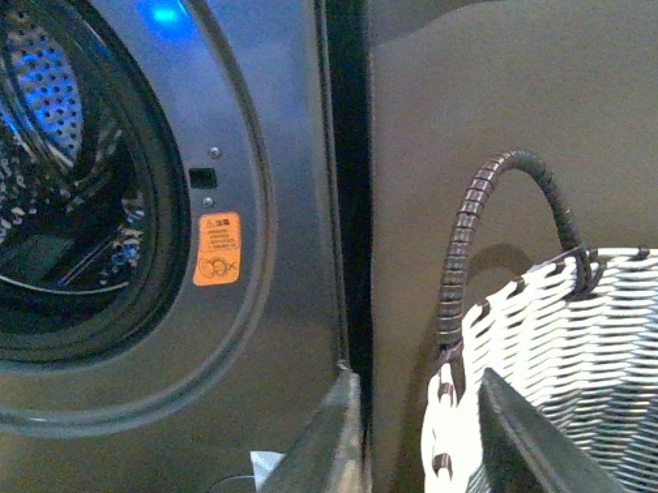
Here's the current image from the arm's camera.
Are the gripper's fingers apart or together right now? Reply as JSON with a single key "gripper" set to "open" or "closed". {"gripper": "open"}
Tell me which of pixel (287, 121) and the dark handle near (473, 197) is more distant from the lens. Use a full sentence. Of pixel (287, 121) and the dark handle near (473, 197), the one farther from the camera is pixel (287, 121).
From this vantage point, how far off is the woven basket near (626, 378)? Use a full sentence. The camera is separated from the woven basket near (626, 378) by 36.6 centimeters.
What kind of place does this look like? A laundry area
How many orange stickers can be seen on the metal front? Just one
